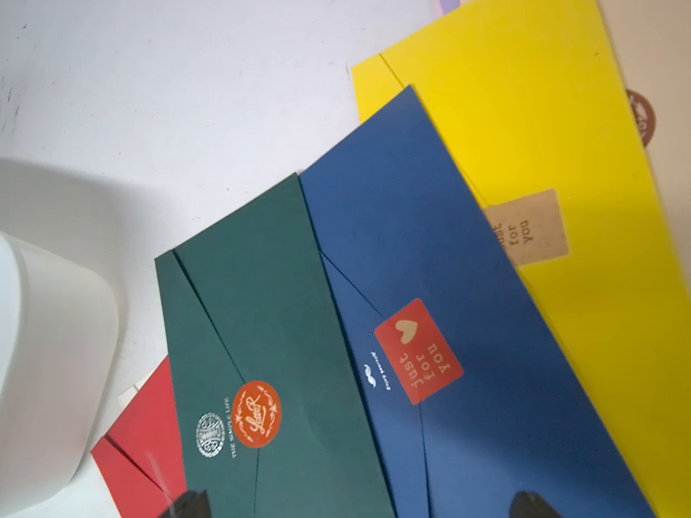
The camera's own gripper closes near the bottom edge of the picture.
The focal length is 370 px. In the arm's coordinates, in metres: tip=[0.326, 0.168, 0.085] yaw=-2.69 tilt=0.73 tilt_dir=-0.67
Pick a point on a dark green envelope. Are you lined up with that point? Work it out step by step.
Dark green envelope: at (276, 315)
Where the gripper would land if lowered straight down: (414, 455)
Offset right in the image ≈ -0.072 m
Offset up in the image ≈ 0.060 m
Image right, in the arm's axes = (cos(yaw), sin(yaw)) = (cos(-2.69), sin(-2.69)) = (-0.900, -0.436)
Image up, in the arm's axes = (-sin(yaw), cos(yaw)) = (0.436, -0.900)
Move = offset right × image right + offset up × image up = -0.072 × (-0.900, -0.436) + 0.060 × (0.436, -0.900) = (0.091, -0.023) m
Goal = tip + move = (0.326, 0.168) + (0.091, -0.023) = (0.417, 0.145) m
Distance to move = √(0.091² + (-0.023)²) = 0.094 m
Lined up (within 0.02 m)? 0.094 ≥ 0.02, so no
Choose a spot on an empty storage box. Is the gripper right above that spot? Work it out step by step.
Empty storage box: at (67, 338)
Where the gripper would land if lowered straight down: (414, 455)
Offset right in the image ≈ -0.196 m
Offset up in the image ≈ 0.050 m
Image right, in the arm's axes = (cos(yaw), sin(yaw)) = (cos(-2.69), sin(-2.69)) = (-0.900, -0.436)
Image up, in the arm's axes = (-sin(yaw), cos(yaw)) = (0.436, -0.900)
Move = offset right × image right + offset up × image up = -0.196 × (-0.900, -0.436) + 0.050 × (0.436, -0.900) = (0.198, 0.040) m
Goal = tip + move = (0.326, 0.168) + (0.198, 0.040) = (0.524, 0.208) m
Distance to move = √(0.198² + 0.040²) = 0.202 m
Lined up (within 0.02 m)? 0.202 ≥ 0.02, so no
